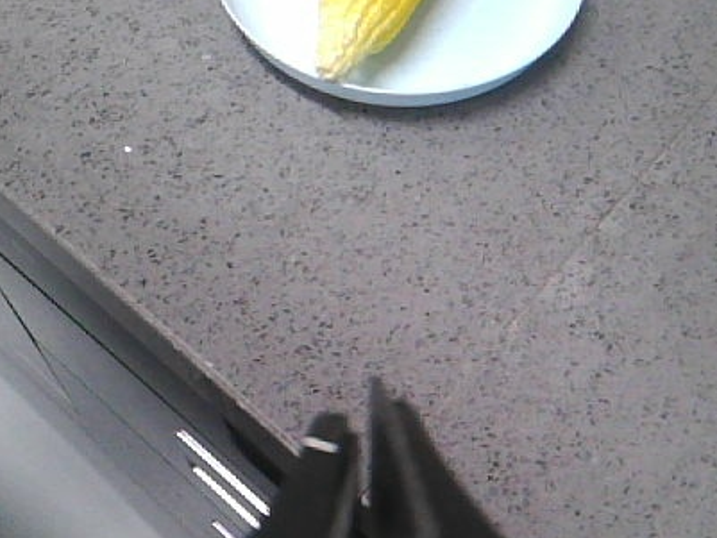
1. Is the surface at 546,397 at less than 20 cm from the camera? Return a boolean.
false
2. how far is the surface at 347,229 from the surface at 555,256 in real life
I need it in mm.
around 87 mm
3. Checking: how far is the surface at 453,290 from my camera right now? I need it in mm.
around 358 mm
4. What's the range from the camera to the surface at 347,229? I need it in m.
around 0.370 m
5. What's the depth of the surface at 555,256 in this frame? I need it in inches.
around 14.5 in
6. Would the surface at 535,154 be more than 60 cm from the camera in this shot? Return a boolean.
false
